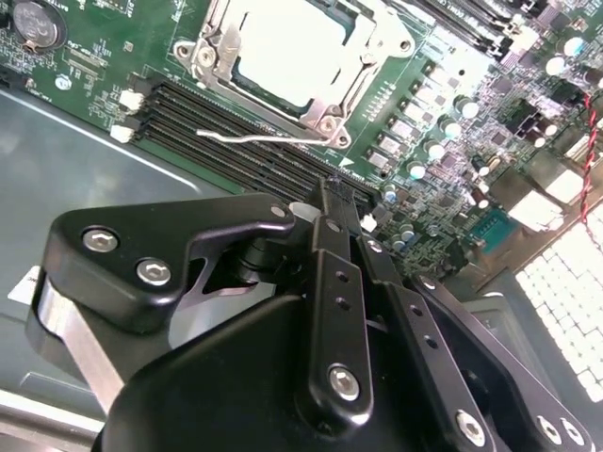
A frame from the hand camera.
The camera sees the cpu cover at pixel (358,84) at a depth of 18.4 centimetres.
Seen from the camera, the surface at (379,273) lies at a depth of 10.9 centimetres.
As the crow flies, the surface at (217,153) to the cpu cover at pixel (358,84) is 8.6 centimetres.
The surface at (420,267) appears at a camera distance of 25.5 centimetres.
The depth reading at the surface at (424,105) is 18.9 centimetres.
